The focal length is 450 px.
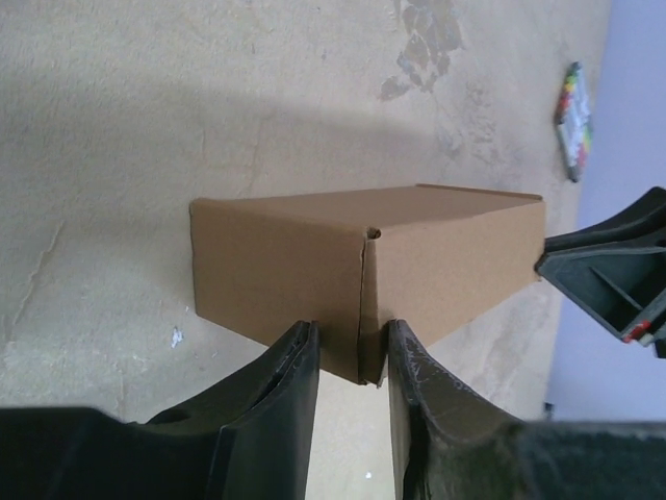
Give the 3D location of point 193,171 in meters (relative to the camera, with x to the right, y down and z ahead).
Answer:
(-0.057, -0.032, 0.190)

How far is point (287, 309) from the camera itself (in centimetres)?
15.9

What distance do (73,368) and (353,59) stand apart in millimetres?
200

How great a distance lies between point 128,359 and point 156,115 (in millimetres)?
95

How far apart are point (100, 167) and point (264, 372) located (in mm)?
110

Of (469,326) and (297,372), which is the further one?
(469,326)

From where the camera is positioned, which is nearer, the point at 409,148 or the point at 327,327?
the point at 327,327

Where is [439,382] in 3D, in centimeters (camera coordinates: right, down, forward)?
(2.2, 2.7, 8.8)

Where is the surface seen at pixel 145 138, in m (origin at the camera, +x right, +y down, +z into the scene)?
(-0.070, -0.042, 0.174)

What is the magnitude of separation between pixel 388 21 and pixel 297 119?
99mm

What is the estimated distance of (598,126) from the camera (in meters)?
0.705

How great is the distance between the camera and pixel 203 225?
18.6 centimetres

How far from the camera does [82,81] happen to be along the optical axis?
6.14 inches

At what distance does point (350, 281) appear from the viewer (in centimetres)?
13.8

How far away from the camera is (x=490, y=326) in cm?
47.7

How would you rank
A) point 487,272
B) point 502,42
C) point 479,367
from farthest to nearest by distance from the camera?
point 479,367 > point 502,42 > point 487,272

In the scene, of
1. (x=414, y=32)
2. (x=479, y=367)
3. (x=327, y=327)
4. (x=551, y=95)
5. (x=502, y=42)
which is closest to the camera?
(x=327, y=327)

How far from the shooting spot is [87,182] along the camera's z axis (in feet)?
0.530

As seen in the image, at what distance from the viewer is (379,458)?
338 millimetres

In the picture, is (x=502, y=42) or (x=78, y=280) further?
(x=502, y=42)

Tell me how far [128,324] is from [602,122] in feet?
2.558

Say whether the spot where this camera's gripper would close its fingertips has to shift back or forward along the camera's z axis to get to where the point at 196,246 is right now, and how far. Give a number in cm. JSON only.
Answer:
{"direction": "forward", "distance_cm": 4.4}

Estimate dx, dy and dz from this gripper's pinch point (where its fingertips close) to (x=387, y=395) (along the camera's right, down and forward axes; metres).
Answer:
(0.035, 0.083, 0.185)

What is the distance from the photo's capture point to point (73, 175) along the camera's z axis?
158mm

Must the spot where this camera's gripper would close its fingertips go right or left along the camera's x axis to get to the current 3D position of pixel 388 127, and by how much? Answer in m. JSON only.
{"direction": "right", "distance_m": 0.030}

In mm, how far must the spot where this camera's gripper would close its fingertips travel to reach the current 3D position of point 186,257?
85

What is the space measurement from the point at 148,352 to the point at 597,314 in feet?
0.853
